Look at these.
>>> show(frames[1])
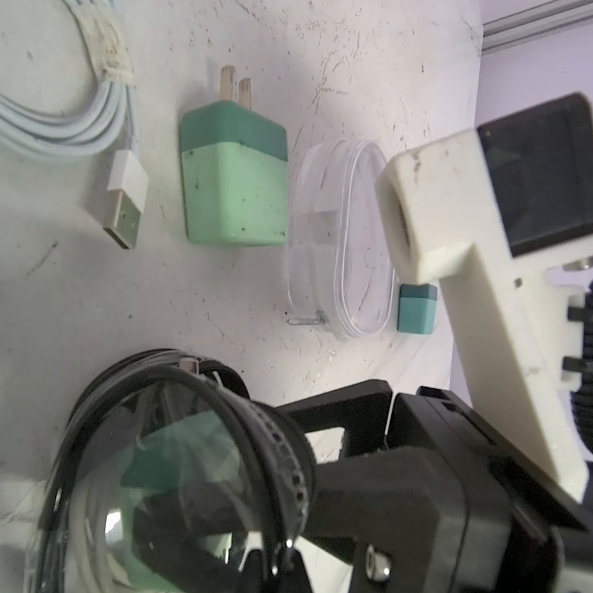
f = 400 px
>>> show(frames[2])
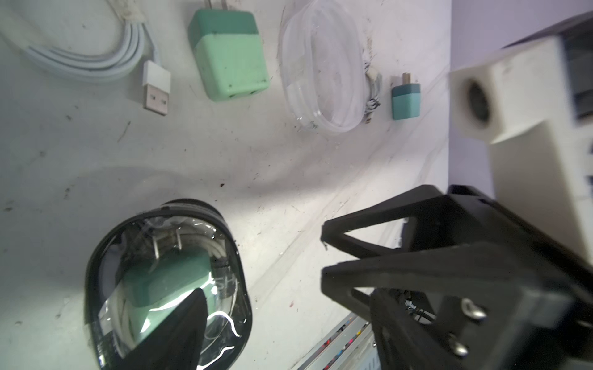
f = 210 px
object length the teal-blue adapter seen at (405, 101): 6.5 centimetres.
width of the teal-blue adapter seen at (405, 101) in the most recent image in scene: 4.3 centimetres.
